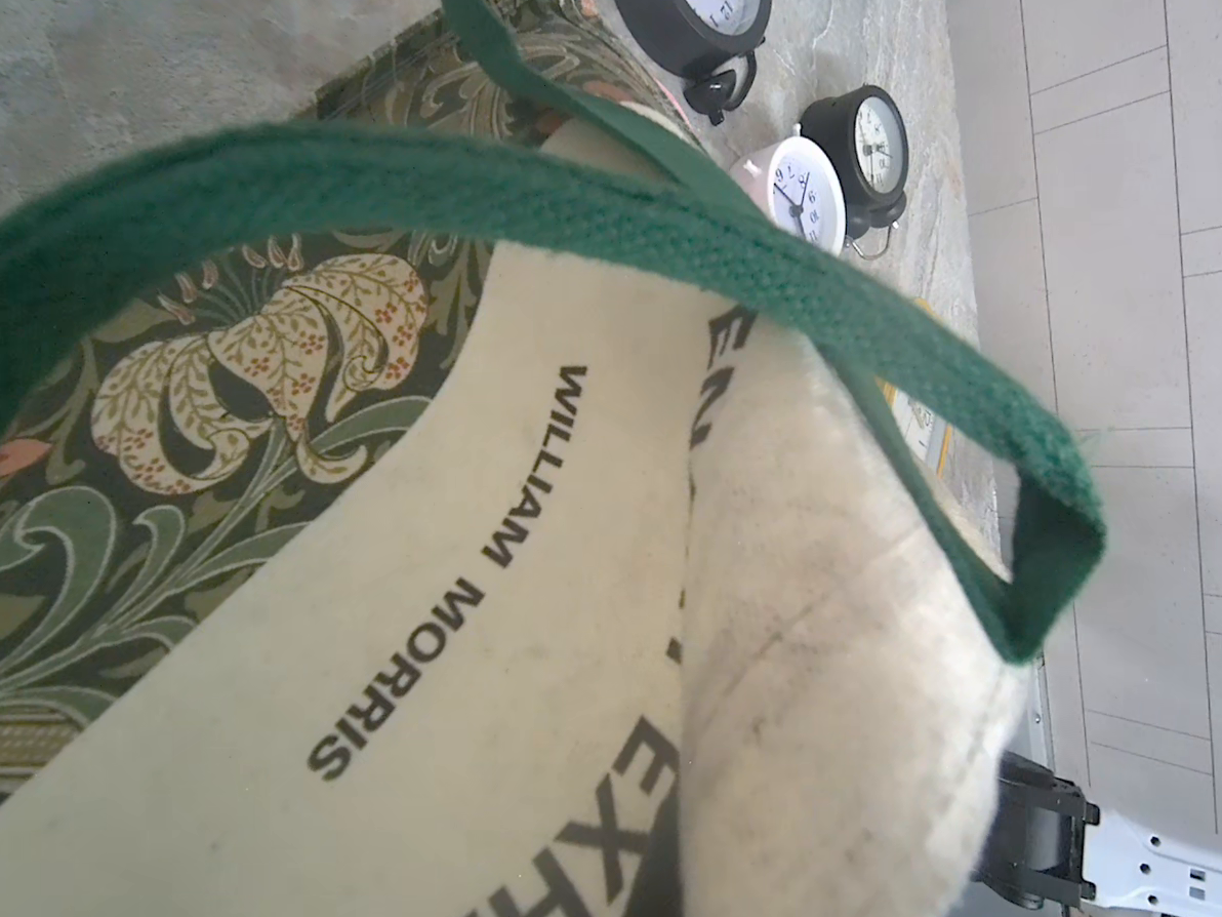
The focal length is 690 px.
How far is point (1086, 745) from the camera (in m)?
0.78
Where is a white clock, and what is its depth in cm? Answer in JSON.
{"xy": [787, 178], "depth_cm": 48.0}
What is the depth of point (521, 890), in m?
0.07
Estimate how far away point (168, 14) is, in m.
0.26
